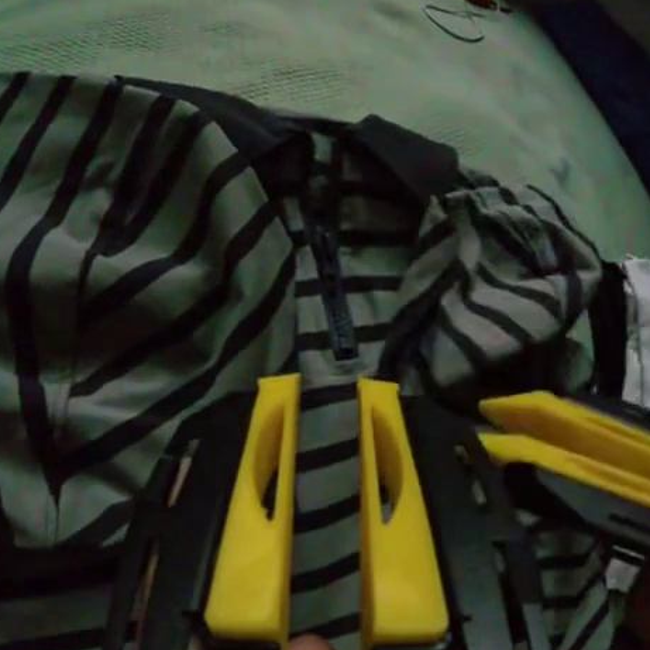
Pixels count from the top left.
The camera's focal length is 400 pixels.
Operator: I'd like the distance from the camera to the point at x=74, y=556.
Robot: 13.1 centimetres.
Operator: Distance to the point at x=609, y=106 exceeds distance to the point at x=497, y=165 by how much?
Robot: 45.5 centimetres.
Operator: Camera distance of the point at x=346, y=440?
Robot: 22.0 centimetres.
